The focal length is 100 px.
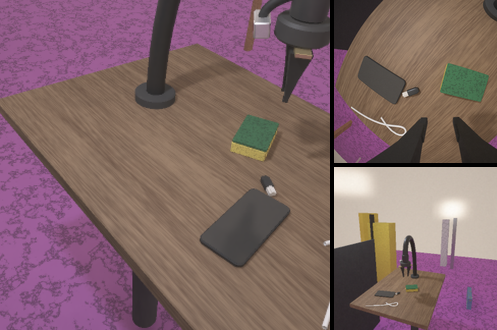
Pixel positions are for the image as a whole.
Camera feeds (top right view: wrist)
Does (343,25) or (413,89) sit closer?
(413,89)

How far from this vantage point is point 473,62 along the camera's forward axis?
0.206 meters

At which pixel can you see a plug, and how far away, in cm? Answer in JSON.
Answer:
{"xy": [411, 92], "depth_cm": 23.8}

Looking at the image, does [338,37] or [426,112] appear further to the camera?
[338,37]

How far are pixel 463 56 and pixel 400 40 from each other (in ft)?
0.540

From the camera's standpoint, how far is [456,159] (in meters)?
0.258

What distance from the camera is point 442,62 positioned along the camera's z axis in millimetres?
225

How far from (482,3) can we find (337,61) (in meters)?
2.195

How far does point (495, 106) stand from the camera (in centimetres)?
20.5

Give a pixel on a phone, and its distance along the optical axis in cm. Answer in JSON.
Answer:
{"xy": [381, 80], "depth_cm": 25.9}

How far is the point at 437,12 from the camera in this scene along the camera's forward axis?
0.209 metres

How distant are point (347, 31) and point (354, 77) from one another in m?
0.468

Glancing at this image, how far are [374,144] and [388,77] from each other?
77.17 inches

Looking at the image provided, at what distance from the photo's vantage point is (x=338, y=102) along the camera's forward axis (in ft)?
5.426

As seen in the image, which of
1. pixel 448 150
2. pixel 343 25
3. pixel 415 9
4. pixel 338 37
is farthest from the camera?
pixel 338 37

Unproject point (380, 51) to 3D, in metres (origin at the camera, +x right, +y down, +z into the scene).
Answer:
(-0.100, -0.081, 0.258)

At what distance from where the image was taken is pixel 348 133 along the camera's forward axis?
1771 mm

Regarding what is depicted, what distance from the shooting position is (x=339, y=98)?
1.628 metres

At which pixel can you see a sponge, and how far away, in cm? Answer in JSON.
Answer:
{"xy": [463, 83], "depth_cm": 19.3}

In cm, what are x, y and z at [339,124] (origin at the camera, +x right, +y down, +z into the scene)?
(-195.2, 100.3, 181.3)
